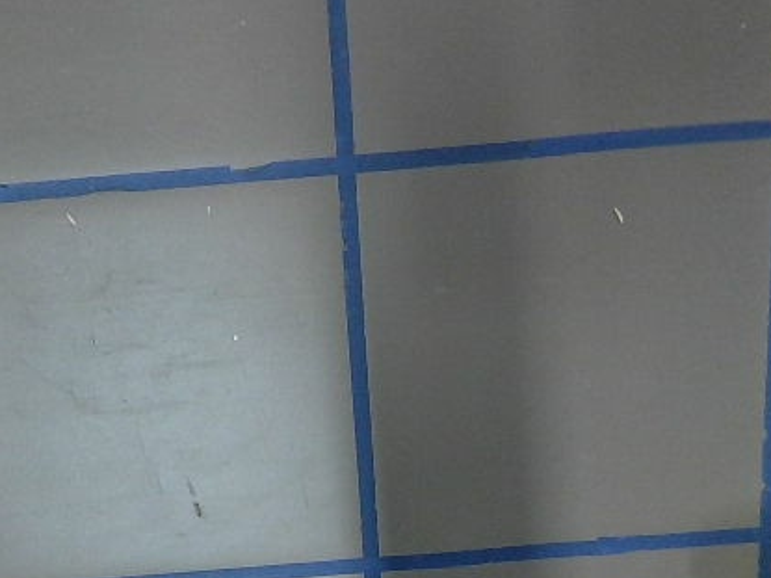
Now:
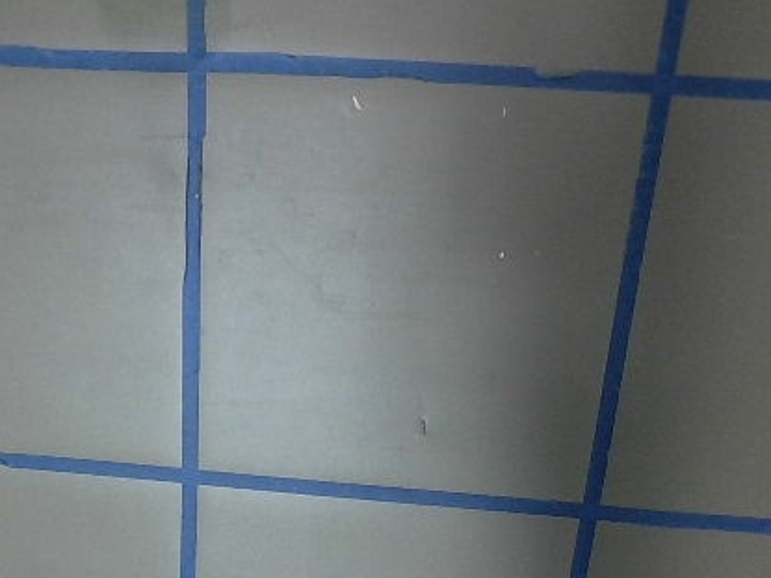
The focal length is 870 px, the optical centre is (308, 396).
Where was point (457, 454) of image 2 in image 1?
[236, 531]
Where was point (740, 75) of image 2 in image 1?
[412, 147]
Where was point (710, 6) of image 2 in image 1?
[371, 91]
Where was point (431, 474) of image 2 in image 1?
[215, 554]
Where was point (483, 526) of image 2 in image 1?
out of view
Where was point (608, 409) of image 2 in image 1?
[366, 466]
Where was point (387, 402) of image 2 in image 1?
[158, 492]
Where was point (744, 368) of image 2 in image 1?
[480, 408]
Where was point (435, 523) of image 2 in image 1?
out of view
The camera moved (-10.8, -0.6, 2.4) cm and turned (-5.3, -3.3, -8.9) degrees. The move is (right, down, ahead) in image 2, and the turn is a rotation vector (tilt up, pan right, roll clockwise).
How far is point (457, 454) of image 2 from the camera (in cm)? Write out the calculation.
Match in image 1: (236, 531)
Lens distortion: small
Without the rotation = (236, 531) rotated by (5.3, 3.3, 8.9) degrees = (273, 441)
Parallax in x = 273 - 457 = -184 px
Pixels from centre = 273 - 308 = -35 px
Depth = (focal length · move right - pixels from centre · move ahead) / parallax = (870 · (-10.8) - (-35) · 2.4) / (-184) = (-9396 - (-84)) / (-184) = -9312 / (-184) = 50.6 cm
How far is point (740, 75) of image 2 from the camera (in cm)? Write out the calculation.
Match in image 1: (412, 147)
Lens distortion: small
Without the rotation = (412, 147) rotated by (5.3, 3.3, 8.9) degrees = (512, 79)
Parallax in x = 512 - 740 = -228 px
Pixels from centre = 512 - 308 = 204 px
Depth = (focal length · move right - pixels from centre · move ahead) / parallax = (870 · (-10.8) - 204 · 2.4) / (-228) = (-9396 - 489.6) / (-228) = -9885.6 / (-228) = 43.4 cm
